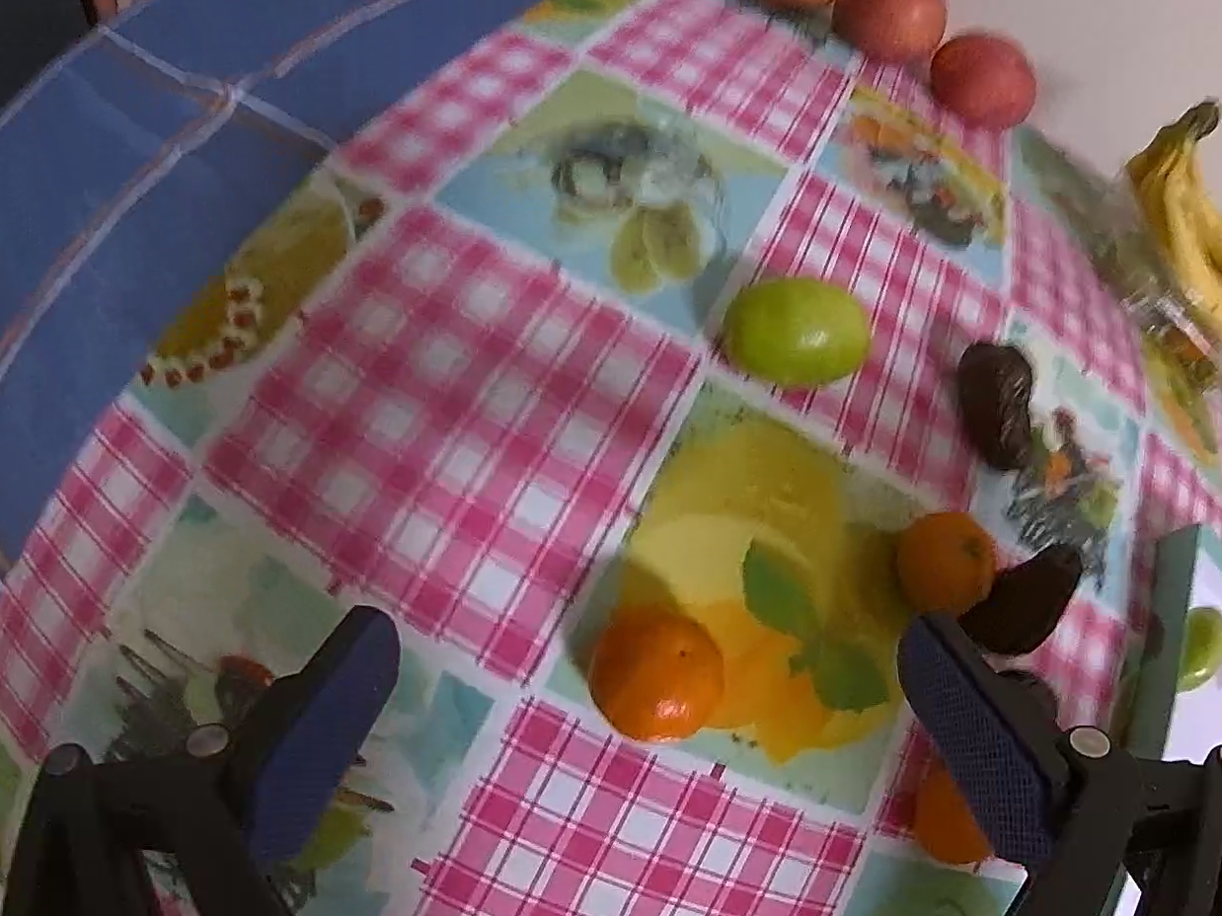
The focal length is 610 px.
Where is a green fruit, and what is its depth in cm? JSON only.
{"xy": [796, 333], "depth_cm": 18.3}
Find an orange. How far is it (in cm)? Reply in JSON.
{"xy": [653, 662], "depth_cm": 13.8}
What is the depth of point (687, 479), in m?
0.188
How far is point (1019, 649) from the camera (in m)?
0.173
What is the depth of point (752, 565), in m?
0.183
